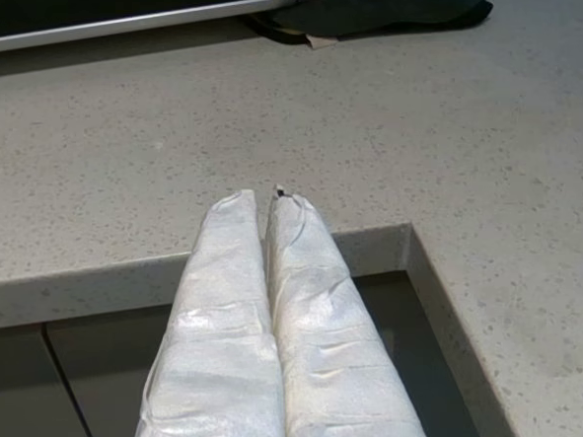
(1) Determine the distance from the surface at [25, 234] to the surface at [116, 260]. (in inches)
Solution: 2.5 in
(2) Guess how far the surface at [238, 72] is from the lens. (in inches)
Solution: 18.8 in
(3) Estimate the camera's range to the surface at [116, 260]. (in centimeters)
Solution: 33.8 cm
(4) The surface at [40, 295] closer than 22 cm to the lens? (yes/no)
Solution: No
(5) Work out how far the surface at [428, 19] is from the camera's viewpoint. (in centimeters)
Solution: 50.6 cm
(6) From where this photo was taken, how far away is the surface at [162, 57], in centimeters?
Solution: 49.8 cm
